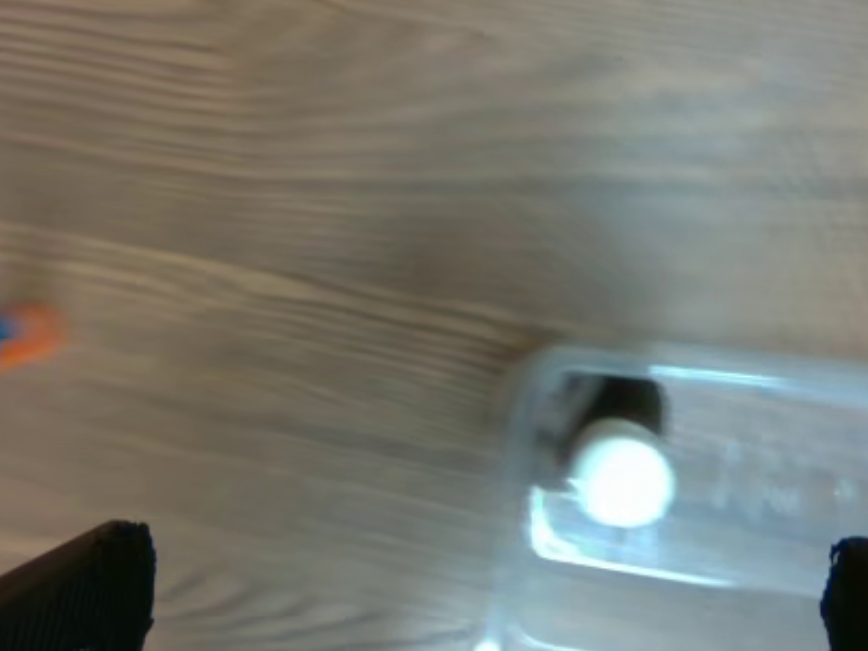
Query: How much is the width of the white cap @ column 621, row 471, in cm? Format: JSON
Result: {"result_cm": 3.4}
